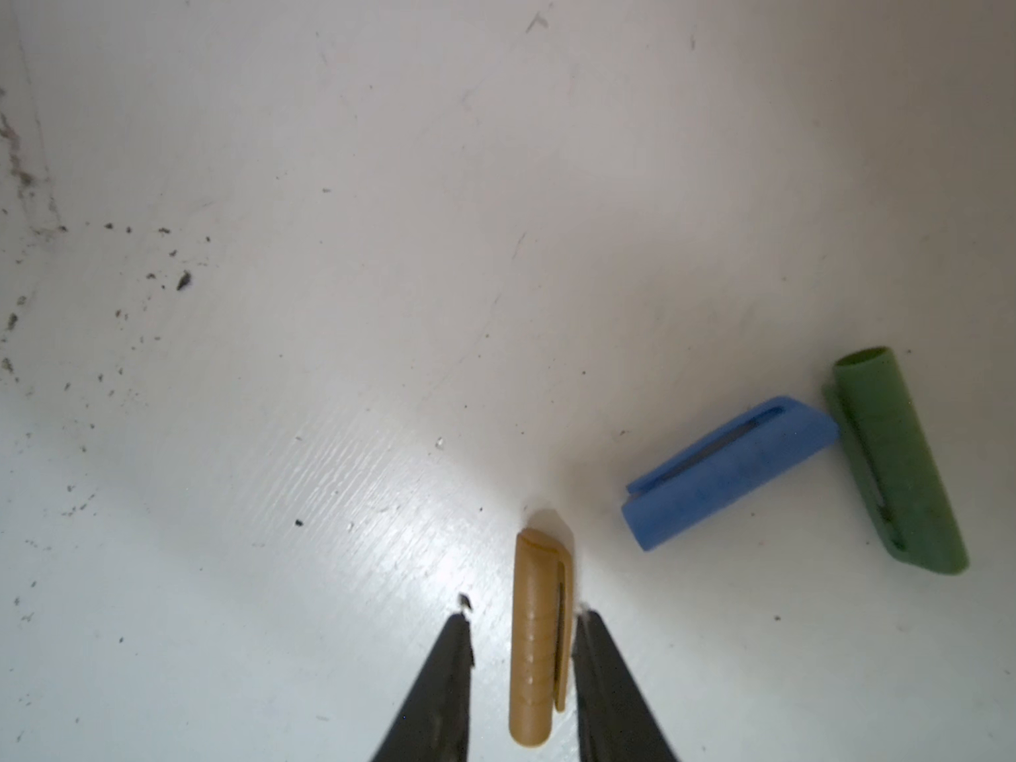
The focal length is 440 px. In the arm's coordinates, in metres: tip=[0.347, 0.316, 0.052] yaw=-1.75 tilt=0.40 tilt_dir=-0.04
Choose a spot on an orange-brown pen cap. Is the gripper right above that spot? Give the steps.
Orange-brown pen cap: at (543, 560)
Spot straight below the gripper: (523, 571)
Gap right in the image ≈ 0.006 m
Gap up in the image ≈ 0.002 m
Image right, in the arm's axes = (cos(yaw), sin(yaw)) = (cos(-1.75), sin(-1.75)) = (-0.178, -0.984)
Image up, in the arm's axes = (-sin(yaw), cos(yaw)) = (0.984, -0.178)
Move = gap right × image right + gap up × image up = 0.006 × (-0.178, -0.984) + 0.002 × (0.984, -0.178) = (0.001, -0.006) m
New position = tip + move = (0.347, 0.316) + (0.001, -0.006) = (0.348, 0.310) m
Length of the move = √(0.001² + (-0.006)²) = 0.006 m
Lined up (within 0.02 m)? 0.006 < 0.02, so yes
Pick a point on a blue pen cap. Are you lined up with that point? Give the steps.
Blue pen cap: at (772, 436)
Spot straight below the gripper: (523, 571)
Gap right in the image ≈ 0.066 m
Gap up in the image ≈ 0.036 m
Image right, in the arm's axes = (cos(yaw), sin(yaw)) = (cos(-1.75), sin(-1.75)) = (-0.178, -0.984)
Image up, in the arm's axes = (-sin(yaw), cos(yaw)) = (0.984, -0.178)
Move = gap right × image right + gap up × image up = 0.066 × (-0.178, -0.984) + 0.036 × (0.984, -0.178) = (0.024, -0.071) m
New position = tip + move = (0.347, 0.316) + (0.024, -0.071) = (0.371, 0.245) m
Length of the move = √(0.024² + (-0.071)²) = 0.075 m
Lined up (within 0.02 m)? 0.075 ≥ 0.02, so no
